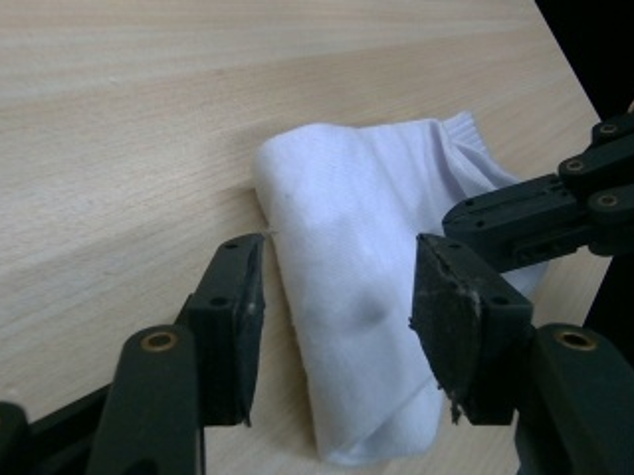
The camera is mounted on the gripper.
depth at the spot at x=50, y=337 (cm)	9
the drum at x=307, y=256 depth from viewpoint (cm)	no drum visible
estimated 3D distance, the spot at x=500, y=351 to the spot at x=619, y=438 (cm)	2
